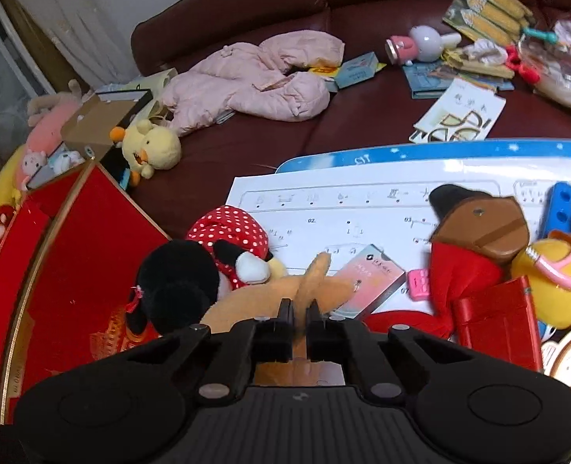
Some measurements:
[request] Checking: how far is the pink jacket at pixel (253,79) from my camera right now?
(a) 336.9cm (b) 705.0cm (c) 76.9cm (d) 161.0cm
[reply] (c)
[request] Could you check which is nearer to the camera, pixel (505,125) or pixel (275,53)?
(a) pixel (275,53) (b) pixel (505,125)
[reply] (b)
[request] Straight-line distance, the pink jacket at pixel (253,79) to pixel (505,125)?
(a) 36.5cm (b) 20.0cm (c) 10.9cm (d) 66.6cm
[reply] (d)
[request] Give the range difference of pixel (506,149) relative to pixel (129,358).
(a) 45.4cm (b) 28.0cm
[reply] (b)
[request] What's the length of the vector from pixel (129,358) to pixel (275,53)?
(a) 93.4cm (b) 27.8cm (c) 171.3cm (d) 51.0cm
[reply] (a)
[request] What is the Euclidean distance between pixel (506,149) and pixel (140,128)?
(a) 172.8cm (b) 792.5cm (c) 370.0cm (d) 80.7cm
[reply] (d)
